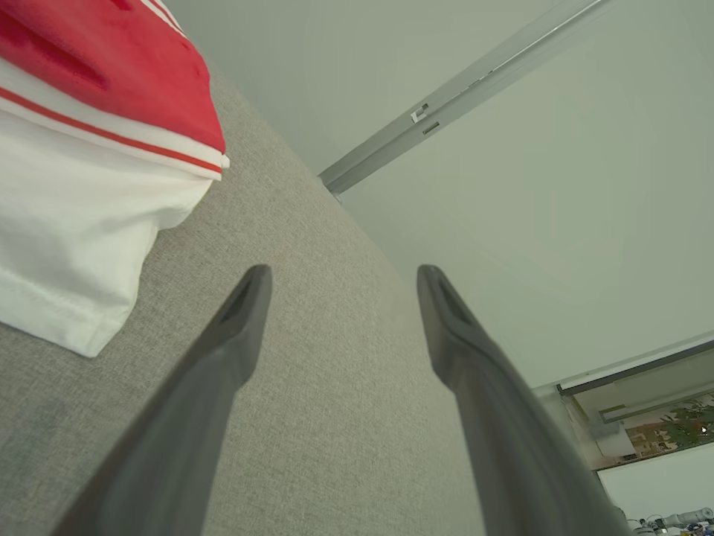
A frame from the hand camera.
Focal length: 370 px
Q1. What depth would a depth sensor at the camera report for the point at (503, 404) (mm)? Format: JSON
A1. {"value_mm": 70}

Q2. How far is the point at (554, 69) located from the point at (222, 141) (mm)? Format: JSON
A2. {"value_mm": 681}

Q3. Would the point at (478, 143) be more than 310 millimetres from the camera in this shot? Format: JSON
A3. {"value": true}

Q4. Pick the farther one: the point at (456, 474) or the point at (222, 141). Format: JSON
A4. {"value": "point at (456, 474)"}

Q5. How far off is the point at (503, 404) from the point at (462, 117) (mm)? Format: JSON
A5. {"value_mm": 735}

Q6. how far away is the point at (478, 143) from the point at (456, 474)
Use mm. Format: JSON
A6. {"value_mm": 604}

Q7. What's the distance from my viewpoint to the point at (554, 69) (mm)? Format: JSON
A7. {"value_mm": 649}

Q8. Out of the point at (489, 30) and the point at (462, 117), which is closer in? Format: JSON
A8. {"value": "point at (489, 30)"}

